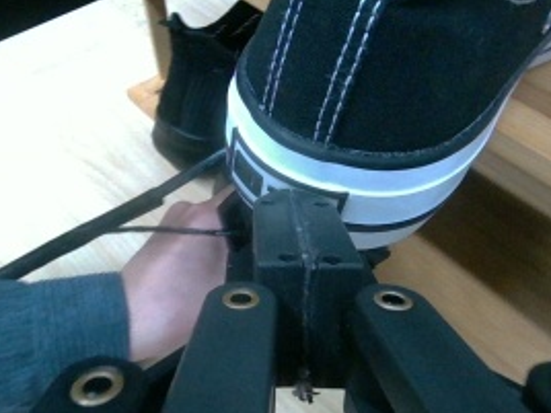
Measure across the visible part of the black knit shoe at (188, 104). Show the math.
Physical size ≈ 11.3 cm
Opposite edges: (172, 162), (212, 24)
Size in pixels = sqrt((212 - 172)^2 + (162 - 24)^2) = 144 px
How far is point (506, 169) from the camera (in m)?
0.390
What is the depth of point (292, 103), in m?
0.153
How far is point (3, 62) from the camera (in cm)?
48.7
